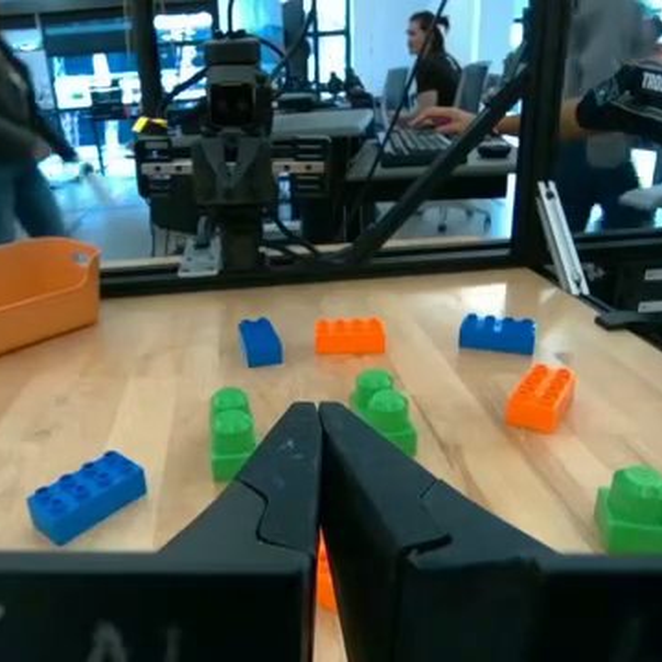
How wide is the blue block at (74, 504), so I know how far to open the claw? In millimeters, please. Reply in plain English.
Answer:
From the image, the width of the blue block at (74, 504) is estimated at 32 mm.
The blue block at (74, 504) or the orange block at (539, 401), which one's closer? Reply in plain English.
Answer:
Of the orange block at (539, 401) and the blue block at (74, 504), the one in front from the camera's view is the blue block.
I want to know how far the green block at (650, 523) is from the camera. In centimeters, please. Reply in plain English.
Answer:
In camera coordinates, the green block at (650, 523) has a depth of 29.7 cm.
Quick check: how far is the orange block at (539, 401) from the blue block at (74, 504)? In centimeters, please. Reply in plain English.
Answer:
The direct distance between the orange block at (539, 401) and the blue block at (74, 504) works out to 31.1 cm.
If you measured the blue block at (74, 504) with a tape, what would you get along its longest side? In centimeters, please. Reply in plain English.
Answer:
Measured along its longest side, the blue block at (74, 504) is about 6.6 cm.
